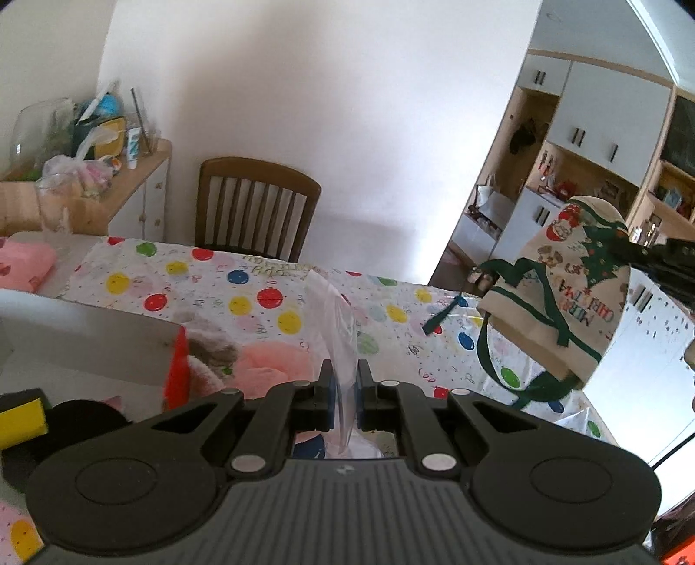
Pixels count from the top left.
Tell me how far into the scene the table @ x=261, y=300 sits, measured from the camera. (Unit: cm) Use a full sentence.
The z-distance from the camera to the table @ x=261, y=300 is 50.6 cm.
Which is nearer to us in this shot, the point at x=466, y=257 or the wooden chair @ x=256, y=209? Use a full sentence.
Between the point at x=466, y=257 and the wooden chair @ x=256, y=209, the lens is nearest to the wooden chair @ x=256, y=209.
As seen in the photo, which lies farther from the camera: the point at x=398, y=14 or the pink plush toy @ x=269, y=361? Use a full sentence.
Ranking the point at x=398, y=14 and the pink plush toy @ x=269, y=361 by depth, the farther comes out as the point at x=398, y=14.
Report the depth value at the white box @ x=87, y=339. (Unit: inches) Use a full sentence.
Along the camera's viewing axis, the white box @ x=87, y=339 is 10.4 in out.
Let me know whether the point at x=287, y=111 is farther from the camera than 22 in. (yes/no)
Yes.
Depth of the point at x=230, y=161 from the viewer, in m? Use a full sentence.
In camera coordinates, the point at x=230, y=161 has a depth of 1.012 m.
